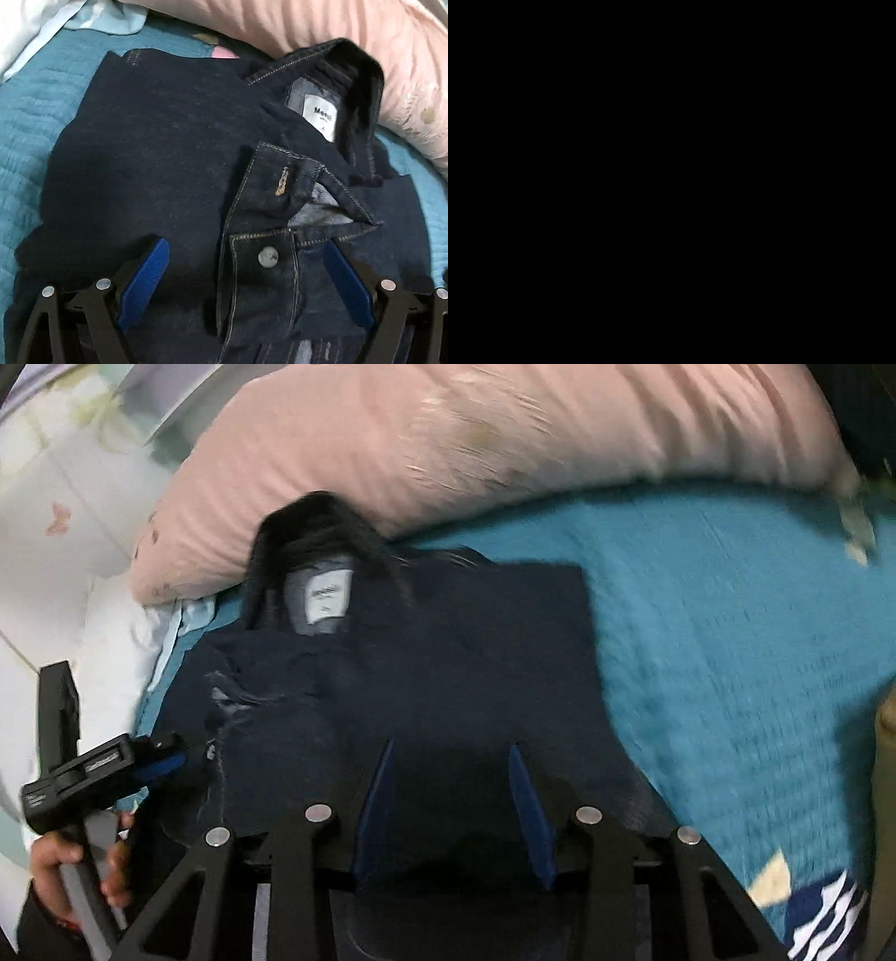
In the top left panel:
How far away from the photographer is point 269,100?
0.174 metres

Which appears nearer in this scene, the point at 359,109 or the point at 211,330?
the point at 211,330

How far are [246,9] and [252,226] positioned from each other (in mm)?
195

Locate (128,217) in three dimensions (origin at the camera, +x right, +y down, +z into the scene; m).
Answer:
(-0.059, 0.021, 0.122)

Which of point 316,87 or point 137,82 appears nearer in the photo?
point 137,82

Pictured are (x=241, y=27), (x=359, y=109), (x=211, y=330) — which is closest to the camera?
(x=211, y=330)

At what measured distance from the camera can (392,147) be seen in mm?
281

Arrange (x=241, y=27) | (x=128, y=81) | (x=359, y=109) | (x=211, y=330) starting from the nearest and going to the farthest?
1. (x=211, y=330)
2. (x=128, y=81)
3. (x=241, y=27)
4. (x=359, y=109)

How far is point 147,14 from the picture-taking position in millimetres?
191

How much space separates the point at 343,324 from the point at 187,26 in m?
0.357

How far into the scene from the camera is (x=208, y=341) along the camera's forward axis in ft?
0.356

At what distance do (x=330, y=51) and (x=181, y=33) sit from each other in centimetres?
17.1

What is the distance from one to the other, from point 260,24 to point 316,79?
8.8 cm

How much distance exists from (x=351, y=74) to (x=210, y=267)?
0.797ft

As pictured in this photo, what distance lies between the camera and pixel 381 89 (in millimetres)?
193

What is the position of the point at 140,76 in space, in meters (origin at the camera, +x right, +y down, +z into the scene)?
(-0.071, -0.086, 0.156)

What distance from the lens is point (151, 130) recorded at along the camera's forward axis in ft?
0.477

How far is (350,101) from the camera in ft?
0.723

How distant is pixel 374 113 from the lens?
212mm

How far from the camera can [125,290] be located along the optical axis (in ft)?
0.226

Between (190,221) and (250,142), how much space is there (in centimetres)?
7.4

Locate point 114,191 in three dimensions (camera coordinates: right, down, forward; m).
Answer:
(-0.069, 0.006, 0.125)

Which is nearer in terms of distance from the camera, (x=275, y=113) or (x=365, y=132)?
(x=275, y=113)
